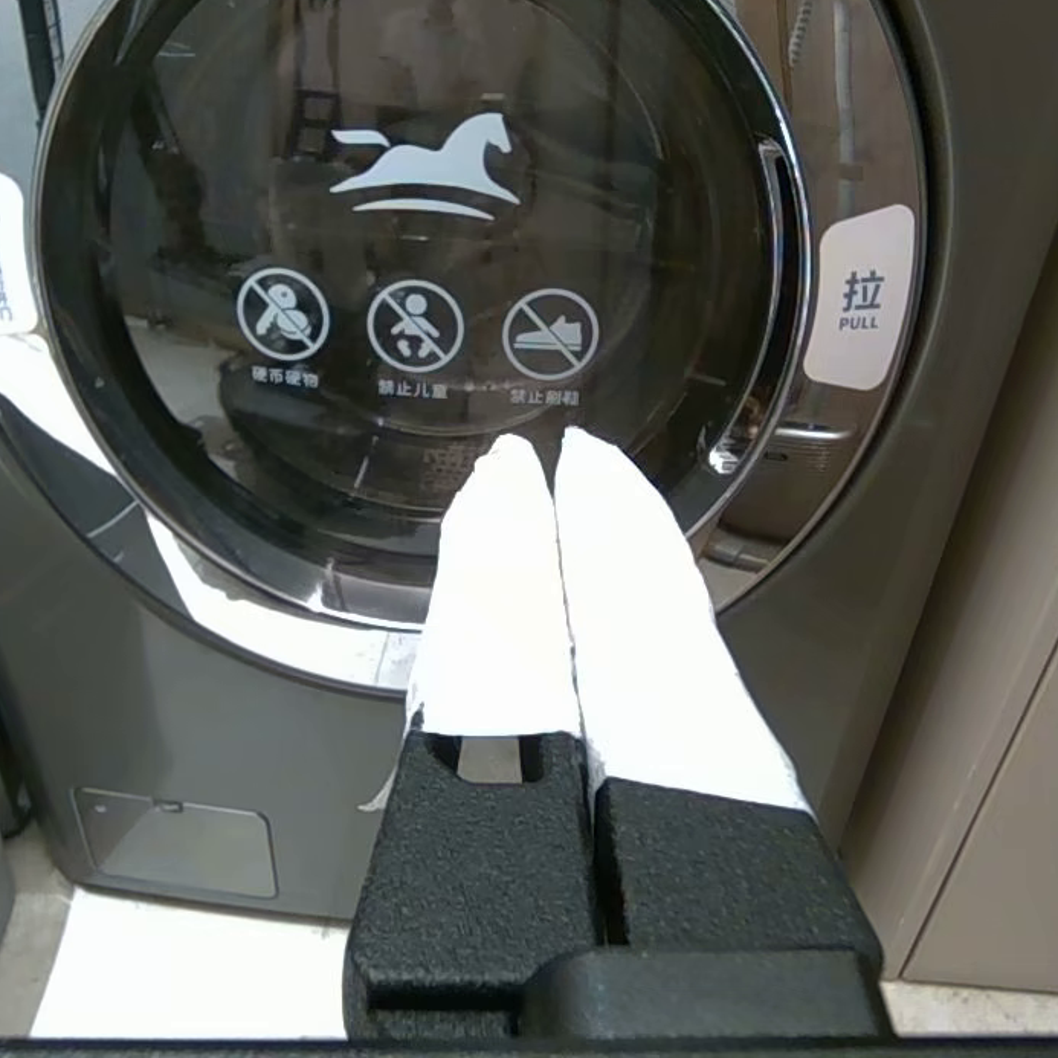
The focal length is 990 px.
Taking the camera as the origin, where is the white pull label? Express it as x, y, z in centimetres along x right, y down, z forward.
20.8, -14.1, 50.5
